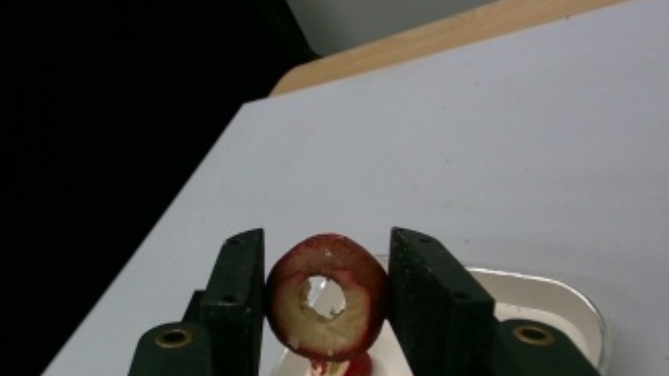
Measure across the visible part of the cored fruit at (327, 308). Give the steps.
Physical size ≈ 2.4 cm
Edges: (327, 233), (327, 358)
Size in the image = 358 - 233 = 125 px
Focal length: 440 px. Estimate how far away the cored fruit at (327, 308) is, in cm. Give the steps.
Distance = focal length · physical size / size in the image = 440 · 2.4 / 125 = 8.4 cm
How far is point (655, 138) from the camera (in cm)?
21.8
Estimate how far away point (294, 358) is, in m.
0.259
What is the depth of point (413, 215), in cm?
28.8
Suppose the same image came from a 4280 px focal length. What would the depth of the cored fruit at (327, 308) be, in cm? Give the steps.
Distance = focal length · physical size / size in the image = 4280 · 2.4 / 125 = 82.2 cm
